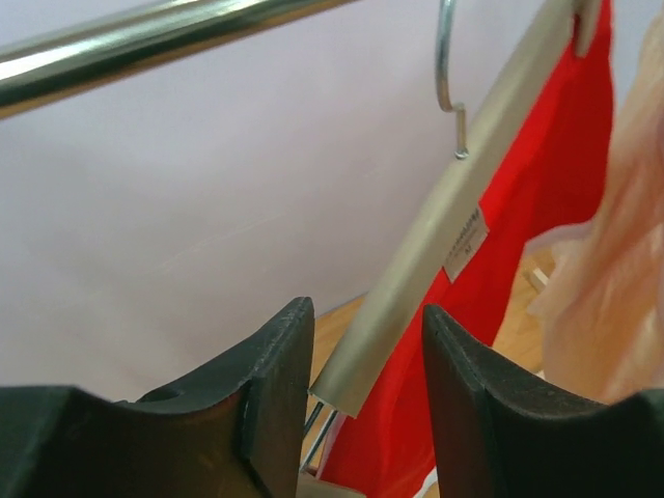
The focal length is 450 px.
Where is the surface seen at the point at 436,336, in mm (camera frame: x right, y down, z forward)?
(27, 22, 112)

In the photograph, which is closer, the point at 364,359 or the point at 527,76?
the point at 364,359

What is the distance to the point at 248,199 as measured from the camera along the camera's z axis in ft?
1.497

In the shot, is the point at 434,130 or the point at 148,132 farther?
the point at 434,130

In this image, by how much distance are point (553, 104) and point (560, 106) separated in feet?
0.035

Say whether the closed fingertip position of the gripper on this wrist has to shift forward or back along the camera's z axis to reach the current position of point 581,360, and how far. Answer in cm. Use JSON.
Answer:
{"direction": "forward", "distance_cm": 12.8}

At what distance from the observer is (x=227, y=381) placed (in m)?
0.082

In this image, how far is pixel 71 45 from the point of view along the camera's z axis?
0.075 metres

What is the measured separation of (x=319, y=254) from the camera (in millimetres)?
569

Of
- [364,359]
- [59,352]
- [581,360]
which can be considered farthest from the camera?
[59,352]

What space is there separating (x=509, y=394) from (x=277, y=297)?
1.747 feet

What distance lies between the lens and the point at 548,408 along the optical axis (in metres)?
0.063

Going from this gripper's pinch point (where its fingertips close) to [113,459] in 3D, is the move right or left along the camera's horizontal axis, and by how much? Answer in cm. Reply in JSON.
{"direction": "left", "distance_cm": 3.2}

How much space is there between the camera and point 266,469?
0.084 meters

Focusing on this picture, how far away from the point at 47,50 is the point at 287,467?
95 mm

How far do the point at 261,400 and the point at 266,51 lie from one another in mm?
336

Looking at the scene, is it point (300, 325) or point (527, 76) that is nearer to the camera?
point (300, 325)

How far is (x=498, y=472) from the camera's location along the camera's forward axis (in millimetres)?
58

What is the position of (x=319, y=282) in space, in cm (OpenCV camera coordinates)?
(-1.6, 4.6, 61.2)

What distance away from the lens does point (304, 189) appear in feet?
1.576

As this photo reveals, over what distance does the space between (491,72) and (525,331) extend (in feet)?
1.170

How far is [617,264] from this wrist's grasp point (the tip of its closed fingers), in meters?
0.191

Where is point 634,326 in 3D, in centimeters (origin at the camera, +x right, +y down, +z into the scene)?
(16.0, 4.1, 22.3)

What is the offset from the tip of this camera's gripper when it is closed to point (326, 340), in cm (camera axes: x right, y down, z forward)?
(-1.9, 11.3, 50.1)

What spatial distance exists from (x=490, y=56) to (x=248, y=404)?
18.98 inches

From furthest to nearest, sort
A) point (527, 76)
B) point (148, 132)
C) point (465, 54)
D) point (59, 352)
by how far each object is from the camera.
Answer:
point (59, 352) > point (465, 54) > point (148, 132) > point (527, 76)

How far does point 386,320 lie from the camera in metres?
0.138
